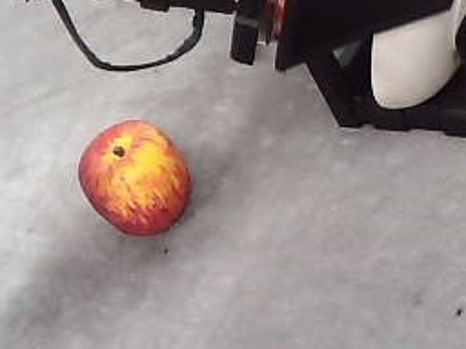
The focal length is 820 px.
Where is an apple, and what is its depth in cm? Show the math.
Position in the image: (133, 171)
Edge pixels: (96, 138), (177, 219)
Size in pixels = √((177 − 96)² + (219 − 138)²) = 115 px
True size ≈ 7.8 cm
Depth = focal length × true size / size in pixels = 820 × 7.8 / 115 = 55.6 cm
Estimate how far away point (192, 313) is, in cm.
52.3
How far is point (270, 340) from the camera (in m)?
0.48
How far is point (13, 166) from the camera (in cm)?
70.4
